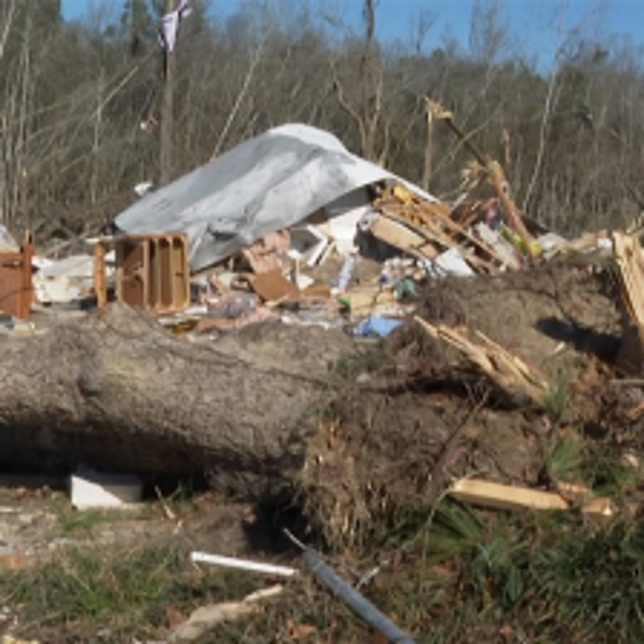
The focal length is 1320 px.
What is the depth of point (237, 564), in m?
4.910
